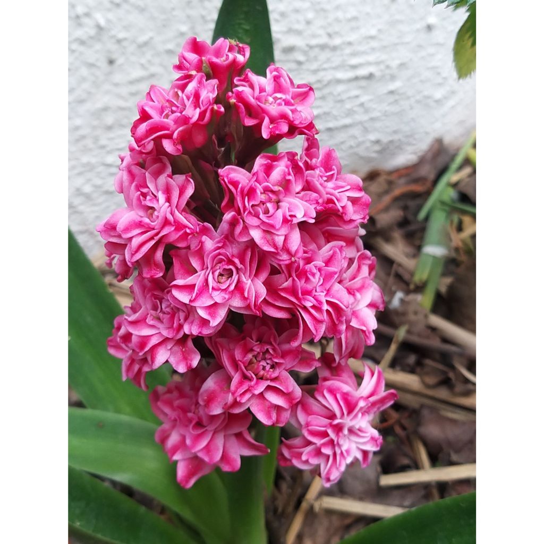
width across the twig on ground at pixel (430, 475) ... 0.6cm
the ruffled pink flower at pixel (337, 423)_width ... 4.0cm
camera range to the green plant stem at pixel (445, 178) ... 39.1cm
distance camera to the ruffled pink flower at pixel (337, 423) ... 25.4cm
closer: the green leaf at pixel (92, 342) or the double hyacinth bloom ... The double hyacinth bloom
est. length of the double hyacinth bloom ... 12.7cm
dist the twig on ground at pixel (430, 475) to the double hyacinth bloom at pixel (244, 272) ... 16.0cm
